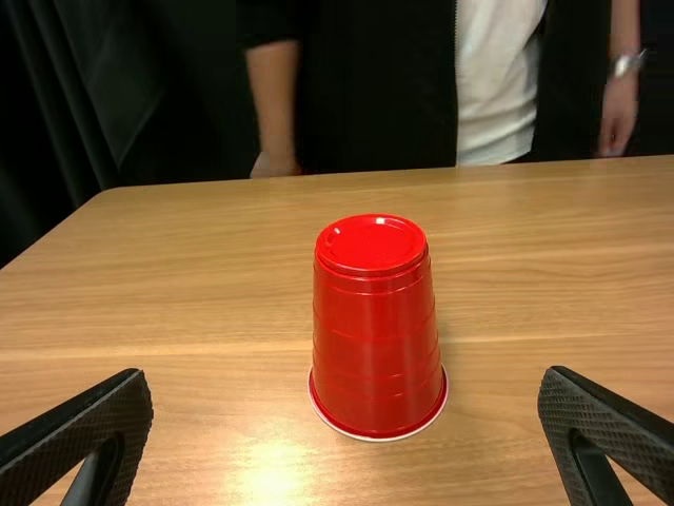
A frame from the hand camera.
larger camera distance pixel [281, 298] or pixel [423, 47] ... pixel [423, 47]
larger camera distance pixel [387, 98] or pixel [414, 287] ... pixel [387, 98]
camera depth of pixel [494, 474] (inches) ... 8.8
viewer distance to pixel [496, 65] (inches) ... 22.5
